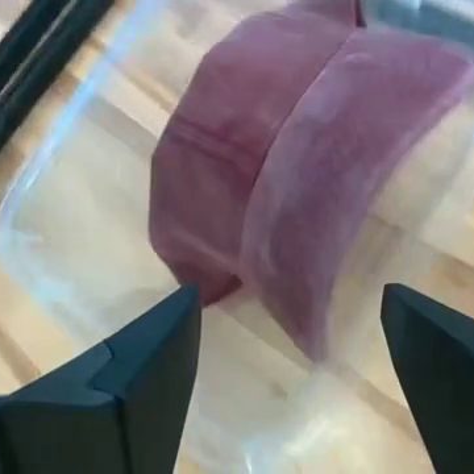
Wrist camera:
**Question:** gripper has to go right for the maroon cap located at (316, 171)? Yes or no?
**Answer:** Yes.

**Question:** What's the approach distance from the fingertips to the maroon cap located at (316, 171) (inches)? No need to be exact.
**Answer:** ~3 inches.

